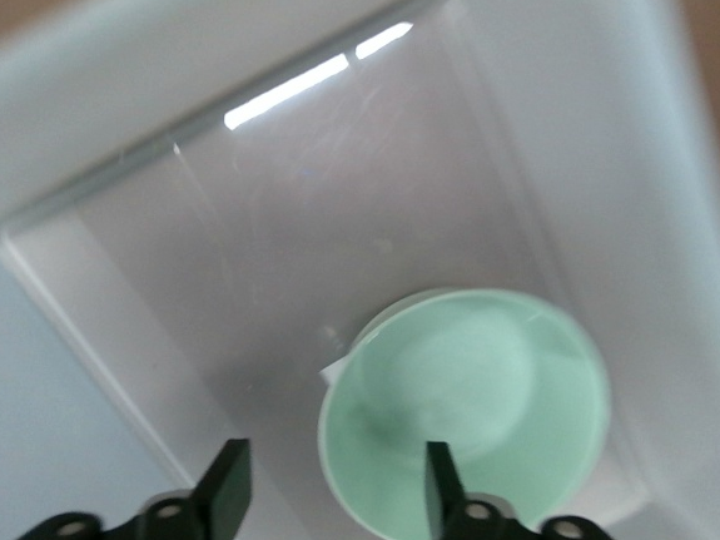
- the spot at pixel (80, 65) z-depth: 19.6 centimetres
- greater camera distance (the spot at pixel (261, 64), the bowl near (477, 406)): The bowl near (477, 406)
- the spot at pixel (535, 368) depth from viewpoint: 23.2 centimetres
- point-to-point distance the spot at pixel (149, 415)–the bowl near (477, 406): 16.2 centimetres
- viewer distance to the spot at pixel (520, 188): 22.2 centimetres
